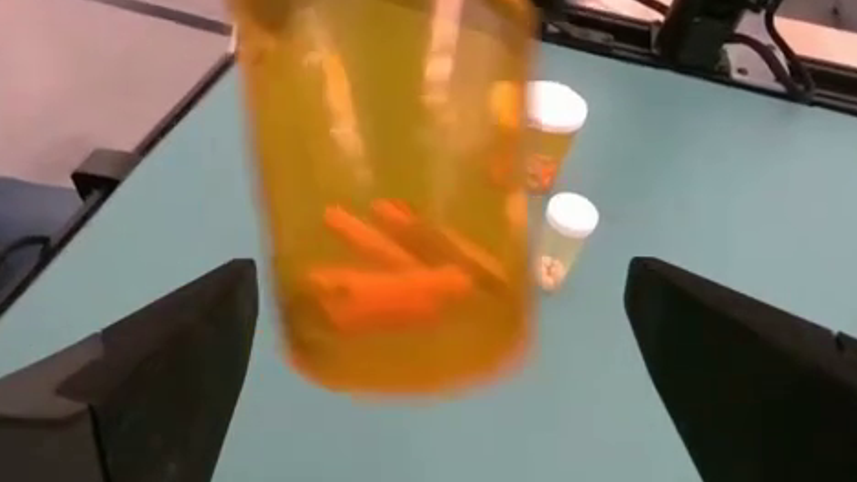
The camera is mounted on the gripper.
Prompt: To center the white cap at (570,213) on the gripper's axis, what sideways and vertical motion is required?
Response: Move the gripper 89 millimeters to the right and 73 millimeters down.

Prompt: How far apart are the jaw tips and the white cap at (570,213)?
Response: The gap is 227 millimeters.

